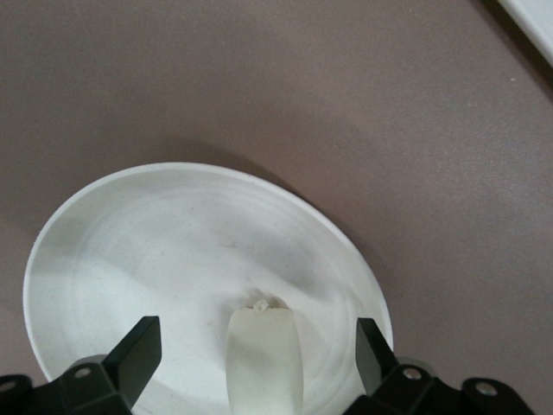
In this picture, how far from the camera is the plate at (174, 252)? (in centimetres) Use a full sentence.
Relative to the camera, the plate at (174, 252) sits at a depth of 18.4cm.
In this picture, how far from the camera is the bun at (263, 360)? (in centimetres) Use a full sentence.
Relative to the camera, the bun at (263, 360) sits at a depth of 16.3cm.
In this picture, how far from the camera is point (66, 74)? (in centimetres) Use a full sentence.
Relative to the camera, point (66, 74) sits at a depth of 16.4cm.
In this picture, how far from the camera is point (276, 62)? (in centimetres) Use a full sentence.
Relative to the camera, point (276, 62) sits at a depth of 15.2cm.
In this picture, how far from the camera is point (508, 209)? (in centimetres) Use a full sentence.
Relative to the camera, point (508, 209) sits at a depth of 15.9cm.
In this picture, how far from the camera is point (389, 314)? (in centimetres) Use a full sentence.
Relative to the camera, point (389, 314) sits at a depth of 18.4cm.
